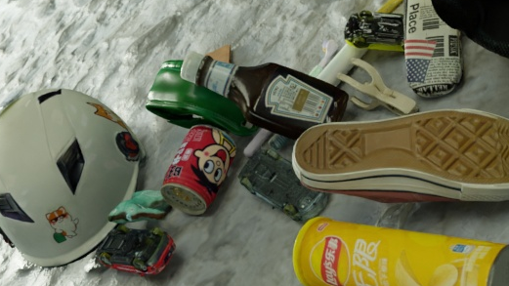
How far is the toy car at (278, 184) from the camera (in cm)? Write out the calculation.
Edges: (247, 159), (323, 212)
Actual size ≈ 10.4 cm
Size in pixels = √((323 - 247)² + (212 - 159)²) = 93 px
Focal length ≈ 900 px
Depth = focal length · actual size / size in pixels = 900 · 10.4 / 93 = 100.6 cm
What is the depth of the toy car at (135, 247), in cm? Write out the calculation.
Edges: (101, 242), (172, 257)
Actual size ≈ 8.5 cm
Size in pixels = √((172 - 101)² + (257 - 242)²) = 73 px
Depth = focal length · actual size / size in pixels = 900 · 8.5 / 73 = 104.8 cm
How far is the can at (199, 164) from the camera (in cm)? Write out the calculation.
Edges: (220, 130), (177, 210)
Actual size ≈ 11.0 cm
Size in pixels = √((220 - 177)² + (210 - 130)²) = 91 px
Depth = focal length · actual size / size in pixels = 900 · 11.0 / 91 = 108.8 cm
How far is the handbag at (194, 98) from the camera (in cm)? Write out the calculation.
Edges: (162, 63), (252, 134)
Actual size ≈ 14.6 cm
Size in pixels = √((252 - 162)² + (134 - 63)²) = 115 px
Depth = focal length · actual size / size in pixels = 900 · 14.6 / 115 = 114.3 cm
